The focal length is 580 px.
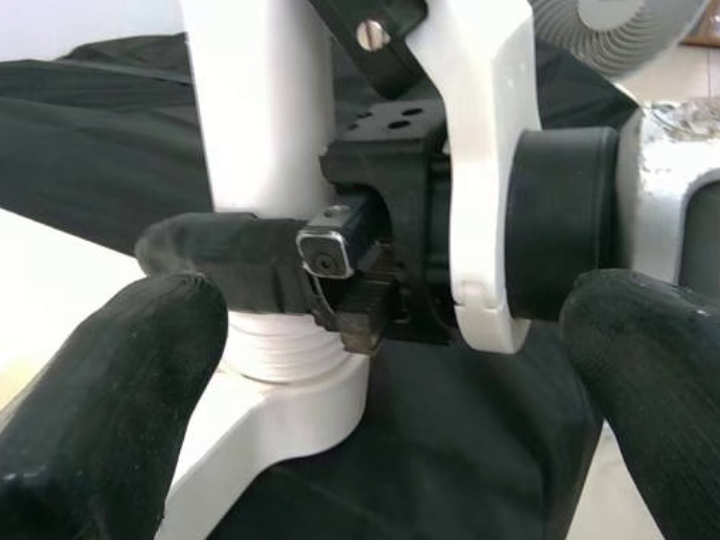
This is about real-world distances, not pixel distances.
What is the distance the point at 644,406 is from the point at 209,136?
0.135 metres

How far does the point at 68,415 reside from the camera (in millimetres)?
60

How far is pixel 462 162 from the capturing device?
12.0 centimetres

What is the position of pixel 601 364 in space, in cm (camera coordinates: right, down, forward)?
(3.7, 1.5, 9.0)

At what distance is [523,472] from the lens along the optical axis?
0.221 metres

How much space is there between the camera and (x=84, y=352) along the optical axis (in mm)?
69

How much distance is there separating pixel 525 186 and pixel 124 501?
0.307 ft

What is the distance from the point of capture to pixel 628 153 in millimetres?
110

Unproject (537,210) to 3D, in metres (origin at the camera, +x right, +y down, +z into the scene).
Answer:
(0.036, -0.012, 0.117)

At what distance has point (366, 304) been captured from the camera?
131 mm

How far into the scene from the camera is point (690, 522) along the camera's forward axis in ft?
0.229

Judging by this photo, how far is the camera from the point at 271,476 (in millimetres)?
223

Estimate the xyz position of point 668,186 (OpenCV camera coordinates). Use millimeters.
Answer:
(54, -15, 102)

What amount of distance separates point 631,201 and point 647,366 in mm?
41

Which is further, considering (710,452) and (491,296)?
(491,296)

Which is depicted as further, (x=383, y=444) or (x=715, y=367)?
(x=383, y=444)

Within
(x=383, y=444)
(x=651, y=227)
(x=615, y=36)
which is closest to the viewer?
(x=651, y=227)

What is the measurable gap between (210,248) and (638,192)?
0.102m

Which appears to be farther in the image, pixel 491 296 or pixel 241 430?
pixel 241 430

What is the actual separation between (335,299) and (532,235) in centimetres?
4.5

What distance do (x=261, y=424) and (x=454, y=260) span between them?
11.5cm

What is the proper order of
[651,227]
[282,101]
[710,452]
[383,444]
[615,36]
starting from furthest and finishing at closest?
[615,36], [383,444], [282,101], [651,227], [710,452]

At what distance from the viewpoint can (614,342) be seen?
86 mm
